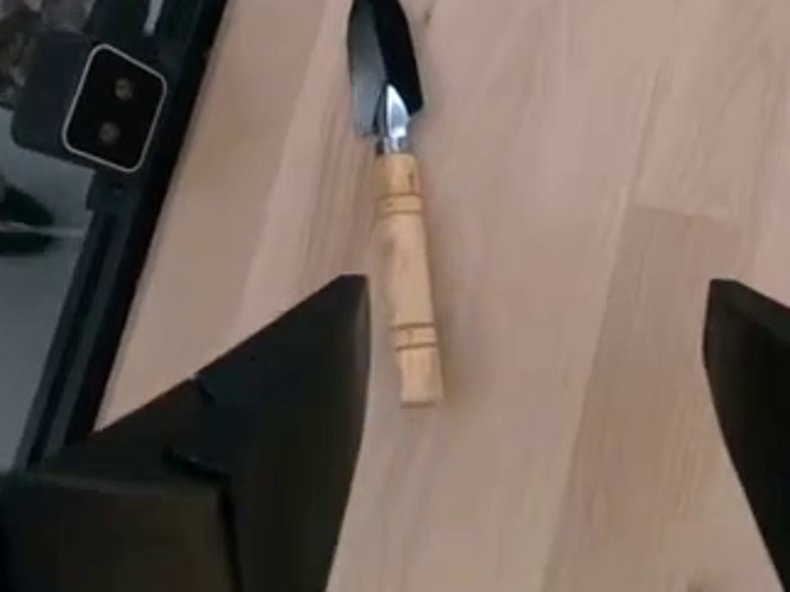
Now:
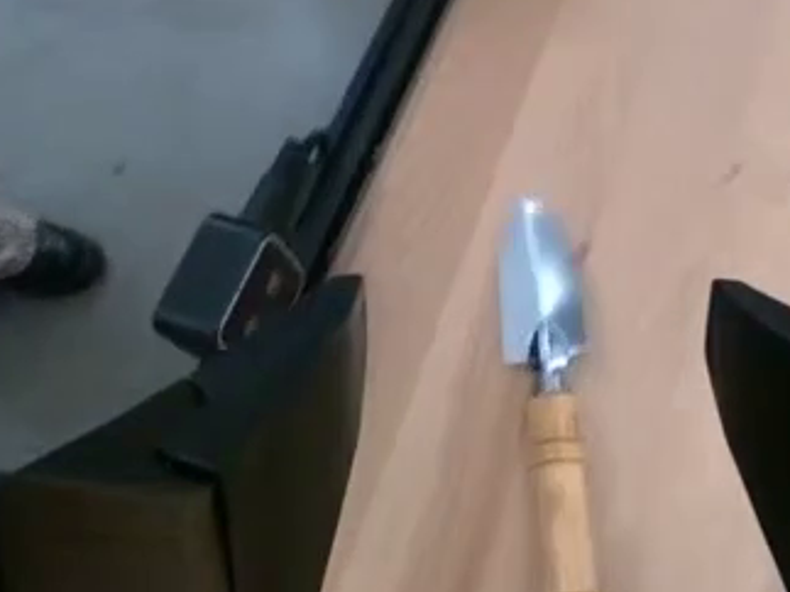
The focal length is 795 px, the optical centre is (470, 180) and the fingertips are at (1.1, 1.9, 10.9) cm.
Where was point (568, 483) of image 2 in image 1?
[403, 232]
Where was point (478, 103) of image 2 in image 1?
out of view
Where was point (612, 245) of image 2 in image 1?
[453, 6]
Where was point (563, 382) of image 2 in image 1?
[402, 145]
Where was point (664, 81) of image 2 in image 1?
out of view
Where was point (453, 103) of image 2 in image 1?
out of view
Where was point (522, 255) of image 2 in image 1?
[364, 30]
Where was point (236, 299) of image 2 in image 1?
[76, 99]
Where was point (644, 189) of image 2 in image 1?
out of view
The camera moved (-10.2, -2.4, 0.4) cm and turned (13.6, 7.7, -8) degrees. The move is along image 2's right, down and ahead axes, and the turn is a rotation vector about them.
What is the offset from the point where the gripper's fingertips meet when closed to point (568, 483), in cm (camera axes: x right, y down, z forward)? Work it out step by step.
In image 1: (403, 232)
Lens distortion: small
Without the rotation = (403, 232) rotated by (-13.6, -7.7, 8) degrees = (267, 413)
Shift in x = 267 - 568 = -301 px
Pixels from centre = 267 - 470 = -203 px
Depth = (focal length * move right - pixels from centre * move ahead) / shift = (795 * (-10.2) - (-203) * 0.4) / (-301) = (-8109 - (-81.2)) / (-301) = -8027.8 / (-301) = 26.7 cm
Right of the camera = (x - centre x) * depth / focal length = (568 - 470) * 26.7 / 795 = 3.3 cm
Down from the camera = (y - centre y) * depth / focal length = (483 - 180) * 26.7 / 795 = 10.2 cm
From the fingertips = (right, down, depth) - fingertips = (3.3, 10.2, 26.7) - (1.1, 1.9, 10.9) = (2.2, 8.3, 15.8) cm
Would the fingertips close on that exact spot? no
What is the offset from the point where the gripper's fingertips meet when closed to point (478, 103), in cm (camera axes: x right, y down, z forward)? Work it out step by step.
In image 1: out of view, so can't triangulate
Estimated depth ~ 35.5 cm
Right of the camera = (x - centre x) * depth / focal length = (478 - 470) * 35.5 / 795 = 0.4 cm
Down from the camera = (y - centre y) * depth / focal length = (103 - 180) * 35.5 / 795 = -3.4 cm
From the fingertips = (right, down, depth) - fingertips = (0.4, -3.4, 35.5) - (1.1, 1.9, 10.9) = (-0.7, -5.3, 24.6) cm
Would the fingertips close on that exact spot? no
